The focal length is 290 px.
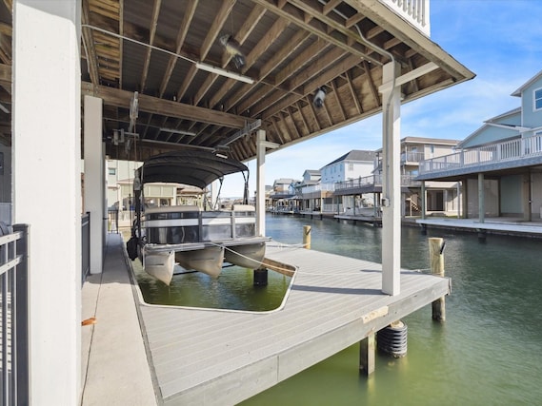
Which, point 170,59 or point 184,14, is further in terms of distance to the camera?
point 170,59

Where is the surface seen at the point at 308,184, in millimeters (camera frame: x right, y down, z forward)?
(6272, -3056, 48593)

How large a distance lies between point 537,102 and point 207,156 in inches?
788

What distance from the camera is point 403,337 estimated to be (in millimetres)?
4084

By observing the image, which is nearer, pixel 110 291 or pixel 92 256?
pixel 110 291

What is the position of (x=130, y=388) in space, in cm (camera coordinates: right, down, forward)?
(-99, 132, 205)

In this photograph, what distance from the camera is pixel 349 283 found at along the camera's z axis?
15.8 feet

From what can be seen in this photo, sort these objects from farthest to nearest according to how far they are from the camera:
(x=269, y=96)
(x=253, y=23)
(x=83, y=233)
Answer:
1. (x=269, y=96)
2. (x=83, y=233)
3. (x=253, y=23)

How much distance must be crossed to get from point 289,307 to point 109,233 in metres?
11.4

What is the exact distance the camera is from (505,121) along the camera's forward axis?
1908 centimetres

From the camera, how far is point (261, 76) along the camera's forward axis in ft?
16.4

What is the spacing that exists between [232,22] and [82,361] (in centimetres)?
408

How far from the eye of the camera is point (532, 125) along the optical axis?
1642 centimetres

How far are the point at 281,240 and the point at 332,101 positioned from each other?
11780mm

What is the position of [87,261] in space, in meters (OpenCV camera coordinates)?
(-3.21, 1.01, 5.06)

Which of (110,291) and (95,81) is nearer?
(110,291)

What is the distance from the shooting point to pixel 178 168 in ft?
20.1

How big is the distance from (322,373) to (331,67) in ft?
15.6

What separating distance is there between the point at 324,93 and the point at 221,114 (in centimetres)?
243

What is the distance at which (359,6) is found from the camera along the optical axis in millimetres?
2632

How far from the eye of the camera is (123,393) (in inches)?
78.6

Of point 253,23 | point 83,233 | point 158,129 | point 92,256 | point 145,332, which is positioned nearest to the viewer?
point 145,332

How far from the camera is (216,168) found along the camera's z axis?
19.8ft
